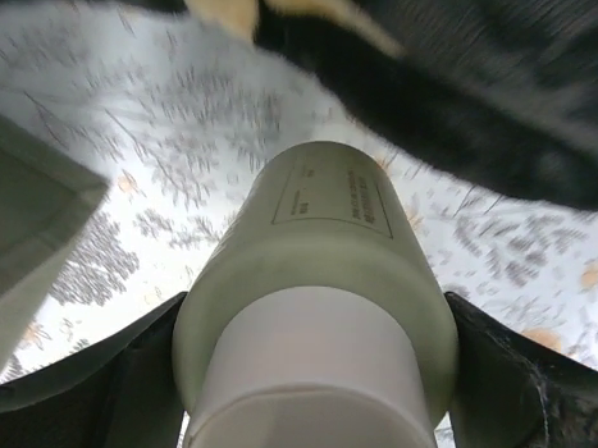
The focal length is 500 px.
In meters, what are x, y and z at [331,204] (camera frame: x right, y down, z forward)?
(0.008, -0.005, 0.131)

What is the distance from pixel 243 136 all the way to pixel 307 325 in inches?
8.40

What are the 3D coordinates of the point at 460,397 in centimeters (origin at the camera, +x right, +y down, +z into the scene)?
(3.9, 4.2, 11.8)

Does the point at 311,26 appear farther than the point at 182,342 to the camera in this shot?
Yes

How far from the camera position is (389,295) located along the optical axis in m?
0.107

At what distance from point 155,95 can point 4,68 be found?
8.0 cm

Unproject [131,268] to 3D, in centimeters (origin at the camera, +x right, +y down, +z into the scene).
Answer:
(-10.2, 2.7, 30.8)

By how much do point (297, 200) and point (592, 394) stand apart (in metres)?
0.084

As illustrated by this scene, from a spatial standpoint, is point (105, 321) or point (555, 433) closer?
point (555, 433)

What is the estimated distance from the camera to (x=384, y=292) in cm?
10.7

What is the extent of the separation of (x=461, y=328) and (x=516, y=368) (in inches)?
1.24

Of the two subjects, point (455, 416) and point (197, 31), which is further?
point (197, 31)

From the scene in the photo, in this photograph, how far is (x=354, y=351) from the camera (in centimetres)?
8.9

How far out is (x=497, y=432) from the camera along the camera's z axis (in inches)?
3.70

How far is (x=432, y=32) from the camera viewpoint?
15.7 centimetres

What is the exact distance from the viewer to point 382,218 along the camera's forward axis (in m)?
0.132

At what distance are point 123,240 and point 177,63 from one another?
0.108 m

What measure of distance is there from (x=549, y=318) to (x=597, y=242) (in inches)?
2.37

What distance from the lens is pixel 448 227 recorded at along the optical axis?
0.316 metres

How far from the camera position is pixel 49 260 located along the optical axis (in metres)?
0.243

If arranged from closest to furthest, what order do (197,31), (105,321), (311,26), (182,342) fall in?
(182,342), (311,26), (197,31), (105,321)

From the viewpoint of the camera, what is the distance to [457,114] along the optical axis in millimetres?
208

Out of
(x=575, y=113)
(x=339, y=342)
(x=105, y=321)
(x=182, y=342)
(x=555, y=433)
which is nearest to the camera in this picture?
(x=555, y=433)
